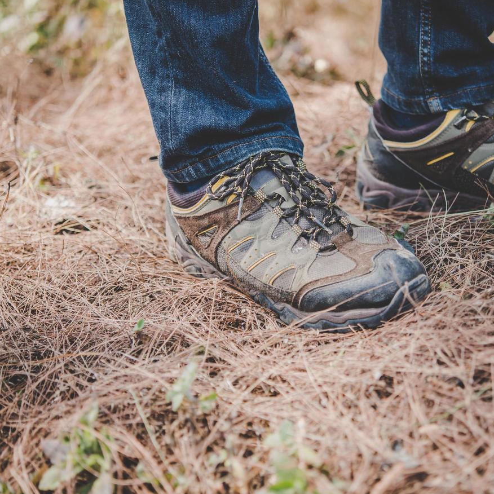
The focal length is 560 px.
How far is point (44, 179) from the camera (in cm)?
78.2
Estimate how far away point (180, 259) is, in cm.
61.8
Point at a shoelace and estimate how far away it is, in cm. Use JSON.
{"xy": [295, 188], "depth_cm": 54.5}
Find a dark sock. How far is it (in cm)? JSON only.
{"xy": [403, 130], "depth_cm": 63.8}
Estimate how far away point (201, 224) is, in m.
0.569
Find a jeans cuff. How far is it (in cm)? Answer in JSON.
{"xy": [233, 157], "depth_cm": 54.3}
